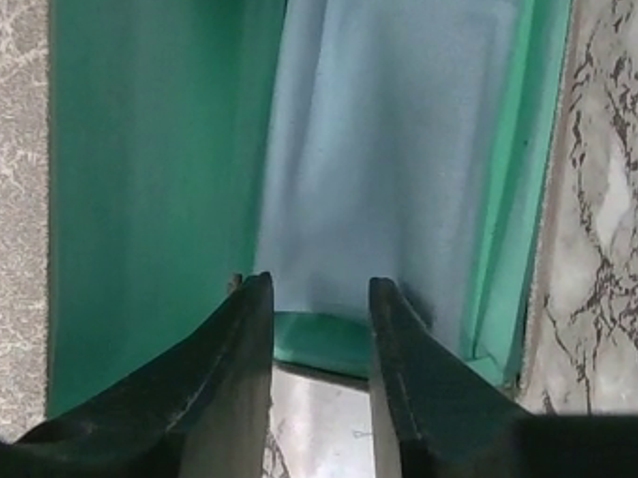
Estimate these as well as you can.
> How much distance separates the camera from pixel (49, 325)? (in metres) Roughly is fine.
0.10 metres
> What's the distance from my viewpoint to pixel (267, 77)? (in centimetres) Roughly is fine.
16 centimetres
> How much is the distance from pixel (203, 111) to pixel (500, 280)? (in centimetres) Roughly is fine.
7 centimetres
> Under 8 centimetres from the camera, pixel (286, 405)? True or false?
False
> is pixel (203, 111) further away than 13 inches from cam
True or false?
False
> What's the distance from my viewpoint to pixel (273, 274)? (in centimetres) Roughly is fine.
16 centimetres
